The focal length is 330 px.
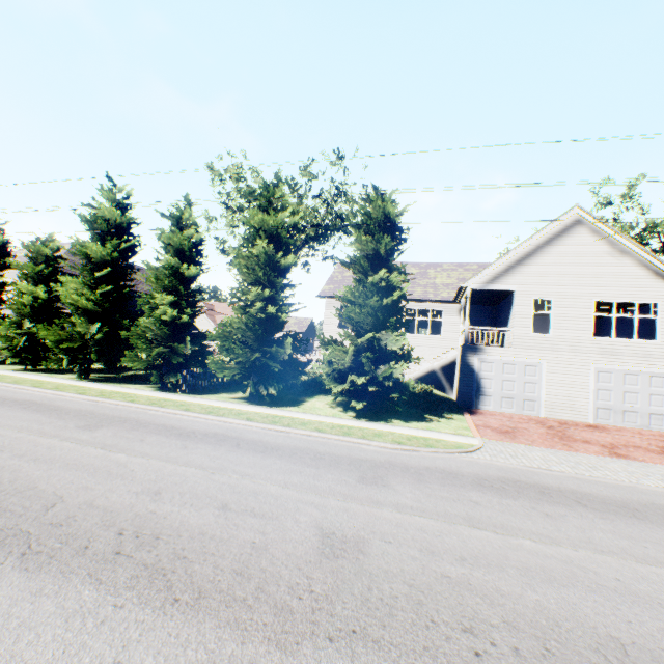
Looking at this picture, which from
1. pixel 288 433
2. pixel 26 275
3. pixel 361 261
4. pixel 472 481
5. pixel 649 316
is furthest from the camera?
pixel 26 275

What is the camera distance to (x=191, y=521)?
15.8 feet

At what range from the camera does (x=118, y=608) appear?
3.15 metres

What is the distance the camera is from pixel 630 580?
173 inches

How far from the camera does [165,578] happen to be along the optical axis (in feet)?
11.8

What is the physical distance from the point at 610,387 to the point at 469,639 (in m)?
18.6

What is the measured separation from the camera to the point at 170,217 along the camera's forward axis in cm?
1836

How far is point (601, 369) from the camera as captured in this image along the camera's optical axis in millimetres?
16953

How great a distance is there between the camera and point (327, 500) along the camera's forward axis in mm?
5980

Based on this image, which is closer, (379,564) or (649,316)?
(379,564)

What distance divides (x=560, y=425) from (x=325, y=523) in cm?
1532

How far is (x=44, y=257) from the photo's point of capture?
21.7m

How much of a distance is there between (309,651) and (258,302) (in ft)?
43.8

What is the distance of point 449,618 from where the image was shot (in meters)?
3.44

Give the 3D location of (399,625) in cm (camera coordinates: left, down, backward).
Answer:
(-67, 291, -329)

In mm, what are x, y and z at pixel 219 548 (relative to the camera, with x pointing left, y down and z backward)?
(1442, 2772, -4254)

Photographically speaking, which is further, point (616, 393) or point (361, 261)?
point (616, 393)

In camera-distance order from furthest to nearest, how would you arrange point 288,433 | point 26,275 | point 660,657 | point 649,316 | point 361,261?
point 26,275
point 649,316
point 361,261
point 288,433
point 660,657

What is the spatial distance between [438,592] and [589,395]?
1772cm

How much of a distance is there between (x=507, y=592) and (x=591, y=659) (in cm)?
90

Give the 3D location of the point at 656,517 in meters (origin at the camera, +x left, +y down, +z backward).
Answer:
(-6.43, 3.67, -6.59)

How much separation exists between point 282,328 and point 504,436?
10974mm

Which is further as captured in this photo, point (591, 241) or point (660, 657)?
point (591, 241)
